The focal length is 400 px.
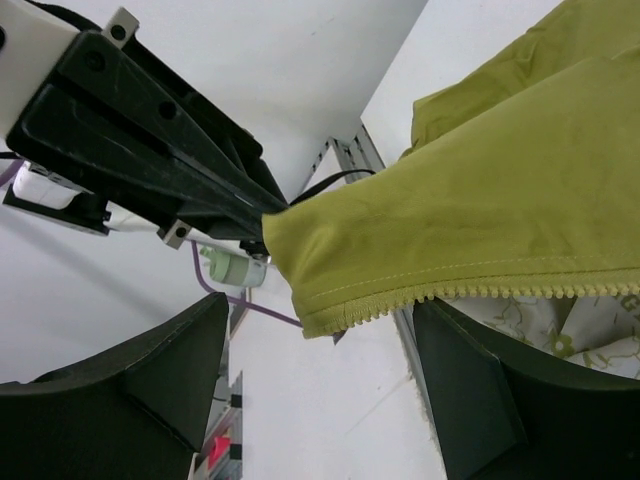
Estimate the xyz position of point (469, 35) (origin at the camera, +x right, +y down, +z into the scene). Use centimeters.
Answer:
(18.2, -26.9, 50.0)

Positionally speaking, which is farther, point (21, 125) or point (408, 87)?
point (408, 87)

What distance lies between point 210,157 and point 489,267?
120 mm

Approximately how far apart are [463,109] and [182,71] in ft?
1.792

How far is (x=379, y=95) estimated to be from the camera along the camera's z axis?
68.3 cm

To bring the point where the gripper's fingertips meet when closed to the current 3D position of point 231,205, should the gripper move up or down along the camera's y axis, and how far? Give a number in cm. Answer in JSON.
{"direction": "up", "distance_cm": 3.9}

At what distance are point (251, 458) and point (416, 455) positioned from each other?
46.0 centimetres

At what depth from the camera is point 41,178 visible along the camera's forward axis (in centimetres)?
40.1

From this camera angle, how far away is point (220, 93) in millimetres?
757

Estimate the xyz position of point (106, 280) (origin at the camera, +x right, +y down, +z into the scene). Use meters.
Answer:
(-0.571, 0.092, 1.010)

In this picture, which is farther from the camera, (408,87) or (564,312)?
(408,87)

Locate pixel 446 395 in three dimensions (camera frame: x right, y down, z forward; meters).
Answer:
(0.034, 0.043, 0.112)

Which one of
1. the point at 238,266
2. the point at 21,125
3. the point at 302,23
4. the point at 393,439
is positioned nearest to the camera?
the point at 21,125

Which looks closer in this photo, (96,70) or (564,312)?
(96,70)

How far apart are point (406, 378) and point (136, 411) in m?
0.382

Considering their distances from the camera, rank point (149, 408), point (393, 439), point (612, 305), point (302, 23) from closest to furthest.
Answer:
point (149, 408) → point (612, 305) → point (393, 439) → point (302, 23)

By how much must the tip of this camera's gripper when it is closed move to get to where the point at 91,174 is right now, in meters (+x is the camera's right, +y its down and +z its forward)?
(-0.107, -0.054, 0.032)

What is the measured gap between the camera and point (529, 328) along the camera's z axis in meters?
0.287

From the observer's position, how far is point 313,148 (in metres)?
0.862

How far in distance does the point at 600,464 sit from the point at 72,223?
57.2cm

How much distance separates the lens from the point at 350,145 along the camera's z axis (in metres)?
0.812

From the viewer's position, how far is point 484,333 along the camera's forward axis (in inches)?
3.96

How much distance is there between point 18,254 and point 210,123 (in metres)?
0.982

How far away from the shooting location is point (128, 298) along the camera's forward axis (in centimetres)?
106.1

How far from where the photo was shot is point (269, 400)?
73.2 cm

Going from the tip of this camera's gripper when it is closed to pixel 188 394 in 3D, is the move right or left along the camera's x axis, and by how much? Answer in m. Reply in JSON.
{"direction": "left", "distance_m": 0.035}

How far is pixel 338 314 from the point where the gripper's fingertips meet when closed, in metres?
0.017
